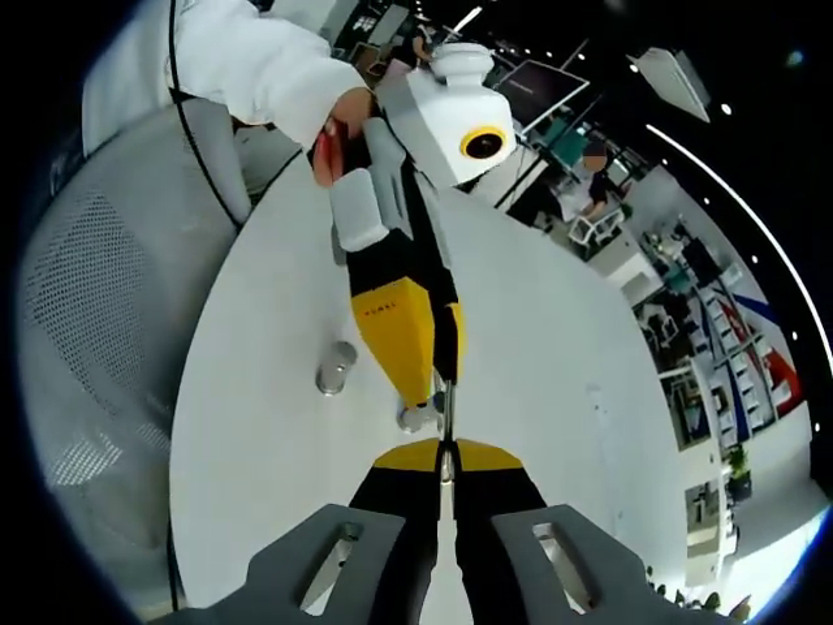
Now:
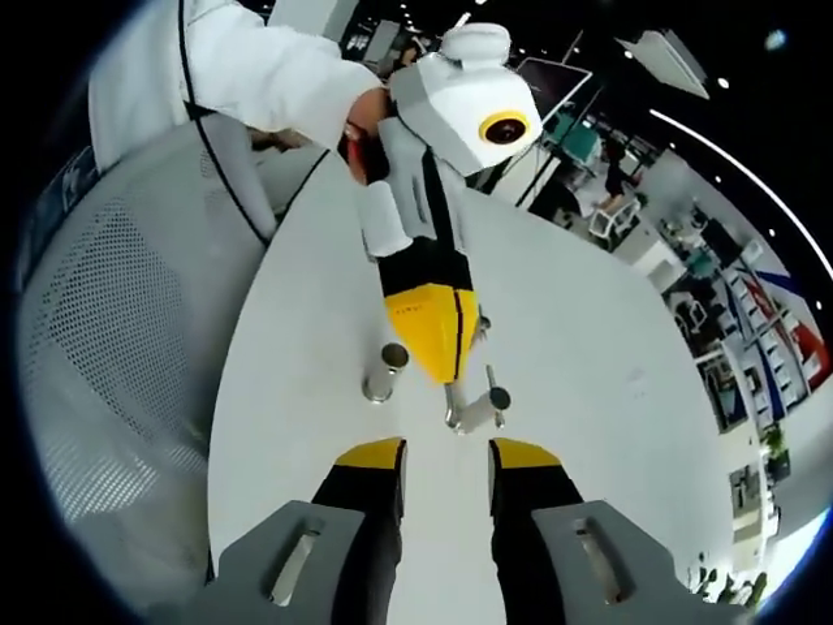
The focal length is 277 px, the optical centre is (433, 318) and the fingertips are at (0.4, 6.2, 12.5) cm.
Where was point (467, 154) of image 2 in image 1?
[446, 167]
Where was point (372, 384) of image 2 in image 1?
[325, 377]
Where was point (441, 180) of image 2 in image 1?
[419, 184]
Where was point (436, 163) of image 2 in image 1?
[415, 169]
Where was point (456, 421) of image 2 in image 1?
[406, 419]
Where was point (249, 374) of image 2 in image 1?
[212, 358]
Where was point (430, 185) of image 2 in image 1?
[407, 187]
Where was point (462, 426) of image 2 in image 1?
[410, 424]
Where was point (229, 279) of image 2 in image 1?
[200, 261]
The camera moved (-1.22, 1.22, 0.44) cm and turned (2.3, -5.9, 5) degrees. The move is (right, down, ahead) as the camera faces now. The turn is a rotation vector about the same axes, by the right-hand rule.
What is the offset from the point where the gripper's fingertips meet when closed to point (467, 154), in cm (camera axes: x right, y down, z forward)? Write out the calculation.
Match in image 1: (446, 167)
Lens distortion: too large to triangulate
Depth ≈ 13.7 cm
Right of the camera ≈ 1.9 cm
Down from the camera ≈ -9.4 cm
Offset = (right, down, depth) - fingertips = (1.9, -9.4, 13.7) - (0.4, 6.2, 12.5) = (1.5, -15.6, 1.2) cm
If I closed now, would that point be between the fingertips? no
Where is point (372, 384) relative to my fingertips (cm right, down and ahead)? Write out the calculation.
Match in image 1: (325, 377)
Lens distortion: too large to triangulate
Depth ≈ 21.6 cm
Right of the camera ≈ -4.9 cm
Down from the camera ≈ 5.4 cm
Offset = (right, down, depth) - fingertips = (-4.9, 5.4, 21.6) - (0.4, 6.2, 12.5) = (-5.3, -0.8, 9.1) cm
If I closed now, would that point be between the fingertips? no
